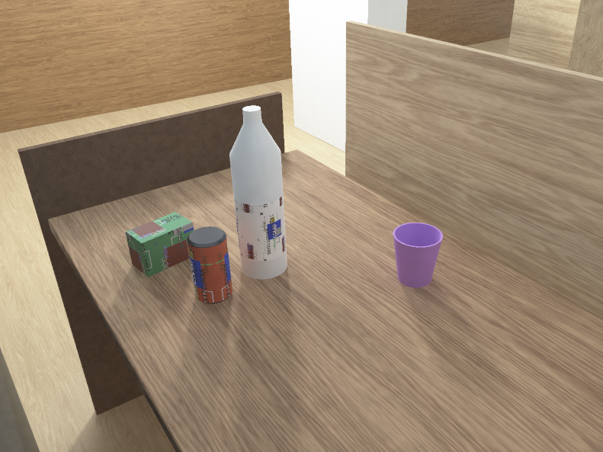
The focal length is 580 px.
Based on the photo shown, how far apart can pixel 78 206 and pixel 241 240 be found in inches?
22.87

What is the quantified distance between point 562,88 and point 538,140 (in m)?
0.116

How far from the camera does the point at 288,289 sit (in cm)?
104.3

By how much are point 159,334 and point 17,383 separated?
1158 mm

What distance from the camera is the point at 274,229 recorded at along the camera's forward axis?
1030 mm

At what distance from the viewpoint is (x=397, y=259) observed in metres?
1.025

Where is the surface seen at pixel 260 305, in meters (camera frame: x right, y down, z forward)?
(-0.071, 0.137, 1.005)

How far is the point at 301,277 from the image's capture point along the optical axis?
1.075 metres

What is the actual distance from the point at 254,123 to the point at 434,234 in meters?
0.371

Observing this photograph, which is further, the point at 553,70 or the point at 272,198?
the point at 553,70

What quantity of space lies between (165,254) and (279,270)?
219mm

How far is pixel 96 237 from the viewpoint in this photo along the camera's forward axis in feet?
4.030

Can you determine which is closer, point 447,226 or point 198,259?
point 198,259

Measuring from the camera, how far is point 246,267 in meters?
1.074

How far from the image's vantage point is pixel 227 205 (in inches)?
52.55

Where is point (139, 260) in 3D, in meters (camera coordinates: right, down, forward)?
(-0.303, 0.064, 1.091)

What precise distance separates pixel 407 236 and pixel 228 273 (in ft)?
1.079

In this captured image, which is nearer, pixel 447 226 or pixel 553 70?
pixel 553 70

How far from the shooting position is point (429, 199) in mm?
1475

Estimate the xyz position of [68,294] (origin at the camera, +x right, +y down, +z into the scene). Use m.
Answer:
(-0.603, 0.178, 1.507)

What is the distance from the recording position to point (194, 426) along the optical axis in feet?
2.558

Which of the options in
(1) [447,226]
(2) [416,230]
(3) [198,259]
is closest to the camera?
(3) [198,259]

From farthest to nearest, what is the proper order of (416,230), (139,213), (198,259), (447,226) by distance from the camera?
(447,226) → (139,213) → (416,230) → (198,259)
